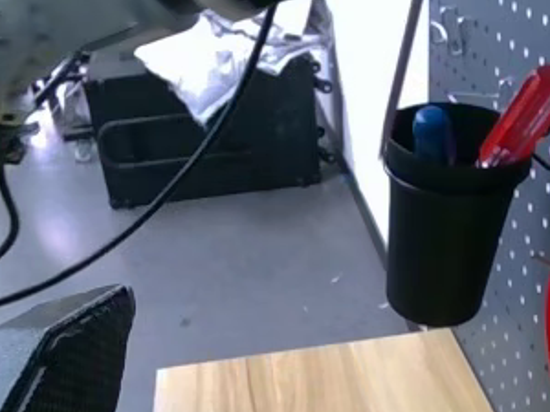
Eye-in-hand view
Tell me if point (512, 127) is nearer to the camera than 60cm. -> yes
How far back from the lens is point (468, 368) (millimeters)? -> ~645mm
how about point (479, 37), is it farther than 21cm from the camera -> yes
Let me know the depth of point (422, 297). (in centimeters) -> ~42.7cm
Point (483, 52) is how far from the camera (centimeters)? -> ~51.5cm
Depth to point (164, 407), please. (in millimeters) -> ~648mm
